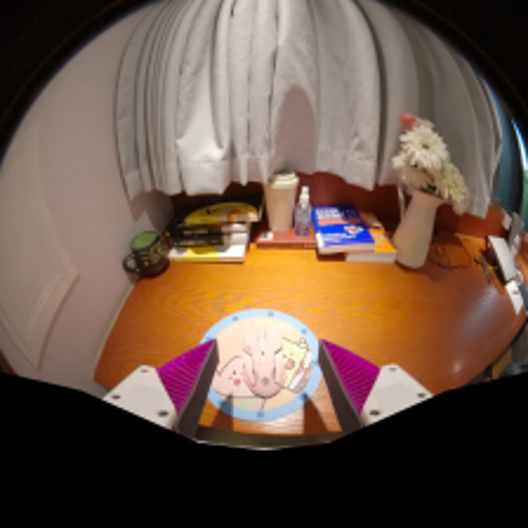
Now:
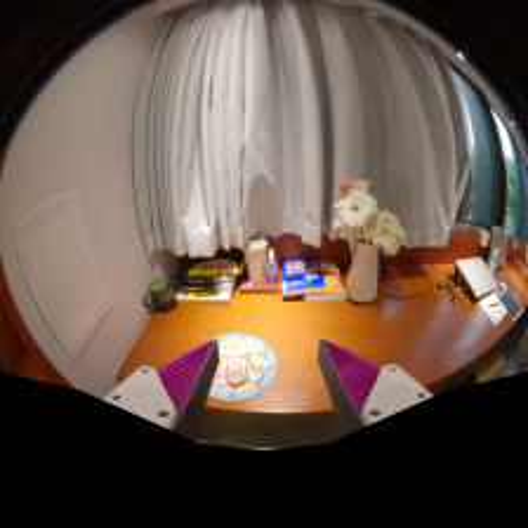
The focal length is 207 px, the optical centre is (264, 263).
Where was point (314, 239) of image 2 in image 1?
[366, 178]
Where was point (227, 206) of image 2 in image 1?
[248, 121]
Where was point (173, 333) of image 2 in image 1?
[164, 309]
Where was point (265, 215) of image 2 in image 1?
[297, 142]
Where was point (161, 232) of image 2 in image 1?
[149, 166]
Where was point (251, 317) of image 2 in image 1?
[276, 282]
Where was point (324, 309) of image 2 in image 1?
[372, 274]
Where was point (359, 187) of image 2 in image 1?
[424, 124]
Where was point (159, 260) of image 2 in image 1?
[145, 206]
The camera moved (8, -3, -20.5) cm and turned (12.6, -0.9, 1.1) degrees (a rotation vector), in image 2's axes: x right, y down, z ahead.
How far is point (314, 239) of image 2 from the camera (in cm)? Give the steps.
Match in image 1: (366, 178)
Lens distortion: too large to triangulate
Depth ~ 63.3 cm
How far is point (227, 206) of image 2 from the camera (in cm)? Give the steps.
Match in image 1: (248, 121)
Lens distortion: too large to triangulate
Depth ~ 59.9 cm
